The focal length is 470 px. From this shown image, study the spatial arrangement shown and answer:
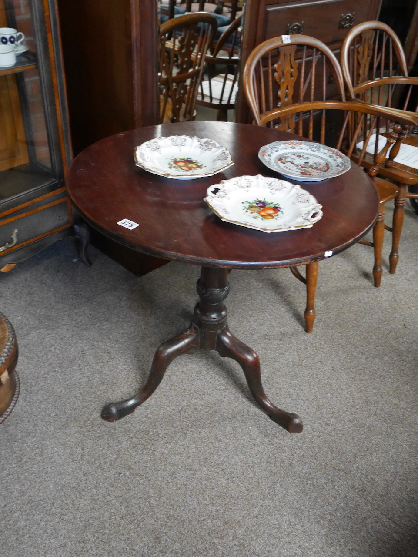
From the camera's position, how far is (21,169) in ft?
6.11

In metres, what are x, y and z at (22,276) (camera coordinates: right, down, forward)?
(-0.83, -0.01, 2.09)

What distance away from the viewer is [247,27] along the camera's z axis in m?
1.96

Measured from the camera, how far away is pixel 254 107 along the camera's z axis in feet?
5.69

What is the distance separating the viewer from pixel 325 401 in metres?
1.64

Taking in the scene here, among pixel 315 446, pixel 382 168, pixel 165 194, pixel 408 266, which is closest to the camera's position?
pixel 165 194

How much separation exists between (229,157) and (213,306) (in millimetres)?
456

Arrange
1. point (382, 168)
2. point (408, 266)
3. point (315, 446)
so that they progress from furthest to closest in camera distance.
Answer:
point (408, 266) → point (382, 168) → point (315, 446)

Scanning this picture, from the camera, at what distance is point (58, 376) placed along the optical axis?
65.1 inches

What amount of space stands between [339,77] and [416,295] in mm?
1016

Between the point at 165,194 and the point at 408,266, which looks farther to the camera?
the point at 408,266

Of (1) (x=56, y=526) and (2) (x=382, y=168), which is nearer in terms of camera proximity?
(1) (x=56, y=526)

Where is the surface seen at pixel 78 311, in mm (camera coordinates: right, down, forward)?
(-532, 134, 1924)

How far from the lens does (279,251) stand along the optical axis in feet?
3.29

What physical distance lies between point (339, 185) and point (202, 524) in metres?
0.99

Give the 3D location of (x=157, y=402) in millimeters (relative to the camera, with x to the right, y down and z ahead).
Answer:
(-173, 420, 1589)

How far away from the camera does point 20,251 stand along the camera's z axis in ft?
5.99

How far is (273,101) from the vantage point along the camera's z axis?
232cm

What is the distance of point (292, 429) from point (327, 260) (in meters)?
1.09

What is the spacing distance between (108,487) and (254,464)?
431 millimetres

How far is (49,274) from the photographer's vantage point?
211 centimetres

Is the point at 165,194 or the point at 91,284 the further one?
the point at 91,284

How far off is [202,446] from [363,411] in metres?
0.57
